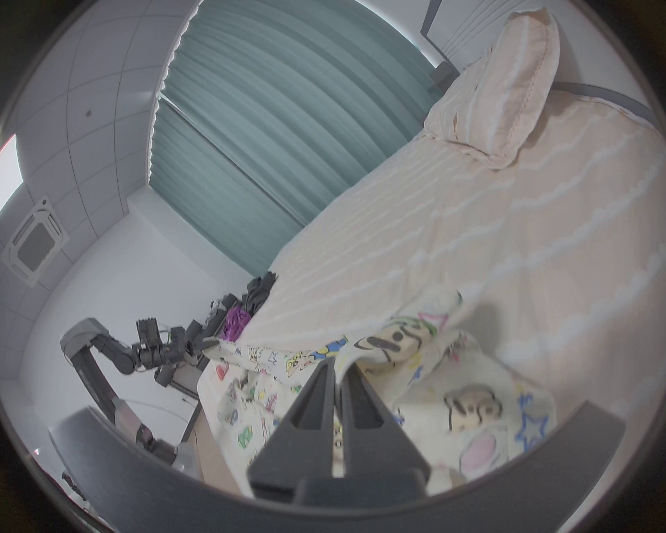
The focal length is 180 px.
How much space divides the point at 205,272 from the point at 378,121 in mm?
2852

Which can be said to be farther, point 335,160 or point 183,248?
point 183,248

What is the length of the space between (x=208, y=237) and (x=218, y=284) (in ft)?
2.390

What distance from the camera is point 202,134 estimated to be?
1.351 meters

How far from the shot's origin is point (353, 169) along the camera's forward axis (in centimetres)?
135.6

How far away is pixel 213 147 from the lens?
1.439 metres

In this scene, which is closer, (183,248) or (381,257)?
(381,257)

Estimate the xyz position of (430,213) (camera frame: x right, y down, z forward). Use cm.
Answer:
(17.3, -9.4, 28.5)

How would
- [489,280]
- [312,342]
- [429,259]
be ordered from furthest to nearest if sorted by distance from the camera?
1. [312,342]
2. [429,259]
3. [489,280]

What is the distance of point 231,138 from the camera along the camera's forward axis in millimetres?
1360

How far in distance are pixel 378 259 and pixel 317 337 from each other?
179 mm

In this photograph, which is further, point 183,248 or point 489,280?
point 183,248

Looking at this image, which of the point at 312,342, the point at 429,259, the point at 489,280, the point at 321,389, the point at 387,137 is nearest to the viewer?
the point at 321,389

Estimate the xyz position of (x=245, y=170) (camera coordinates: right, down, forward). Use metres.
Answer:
(-0.891, -0.980, 1.574)

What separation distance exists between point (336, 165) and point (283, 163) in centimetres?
50.2

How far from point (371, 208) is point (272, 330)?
1.605ft

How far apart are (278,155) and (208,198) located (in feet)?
3.894

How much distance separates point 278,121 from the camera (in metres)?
1.205

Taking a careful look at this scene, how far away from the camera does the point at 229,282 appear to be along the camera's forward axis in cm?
256.4

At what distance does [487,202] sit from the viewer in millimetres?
193

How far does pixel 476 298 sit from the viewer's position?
14.1 cm

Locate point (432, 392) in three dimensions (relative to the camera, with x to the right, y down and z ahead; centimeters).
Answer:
(7.4, 9.3, 10.5)

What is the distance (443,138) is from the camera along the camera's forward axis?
0.434 meters
